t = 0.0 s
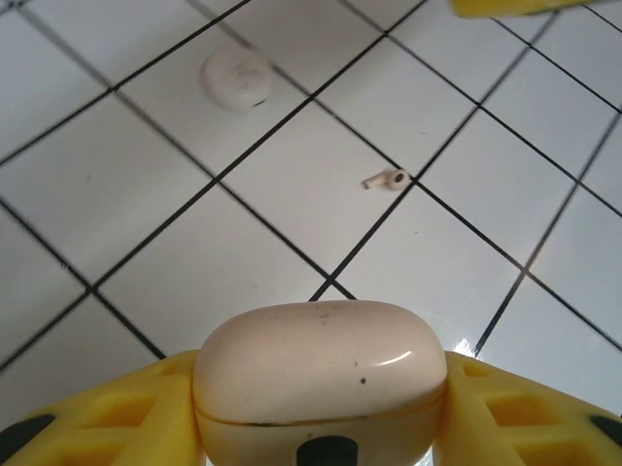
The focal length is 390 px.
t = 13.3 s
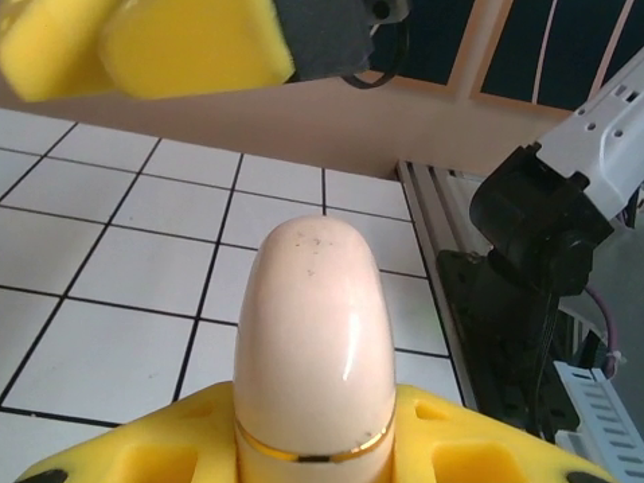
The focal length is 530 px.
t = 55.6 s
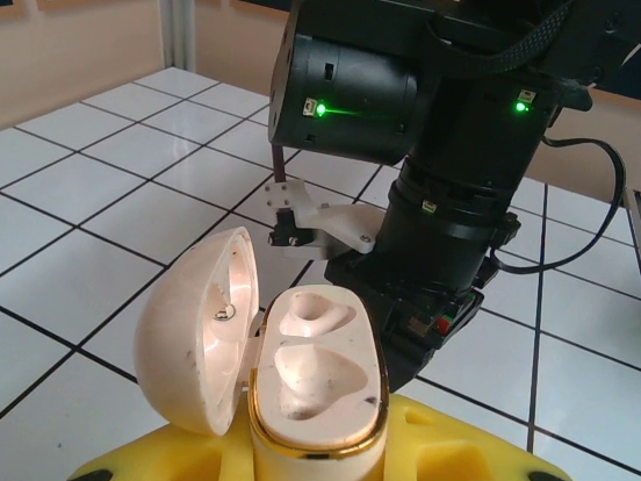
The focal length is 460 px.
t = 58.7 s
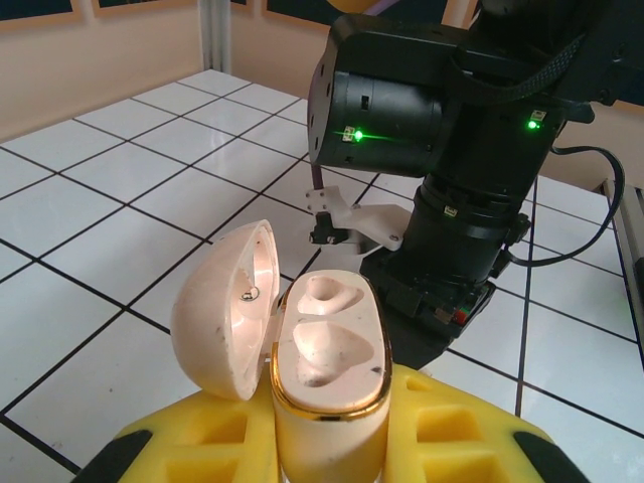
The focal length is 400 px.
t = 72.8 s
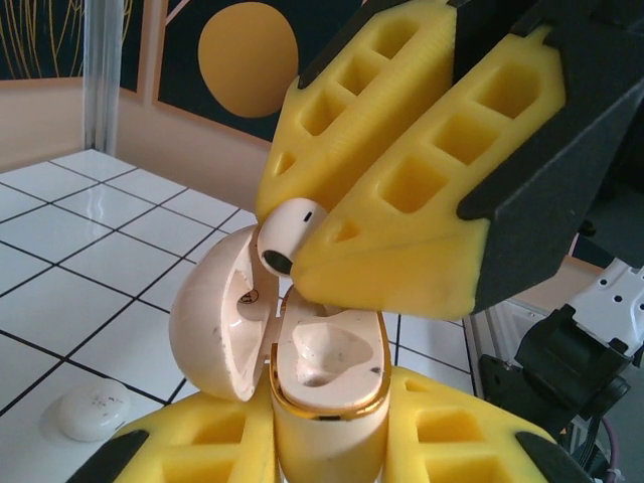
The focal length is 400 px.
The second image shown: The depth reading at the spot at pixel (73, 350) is 13.8 in.
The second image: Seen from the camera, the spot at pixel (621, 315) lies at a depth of 20.7 in.
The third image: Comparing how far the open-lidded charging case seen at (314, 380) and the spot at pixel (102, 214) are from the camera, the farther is the spot at pixel (102, 214).
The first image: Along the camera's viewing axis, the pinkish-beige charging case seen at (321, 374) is 2.7 in out.
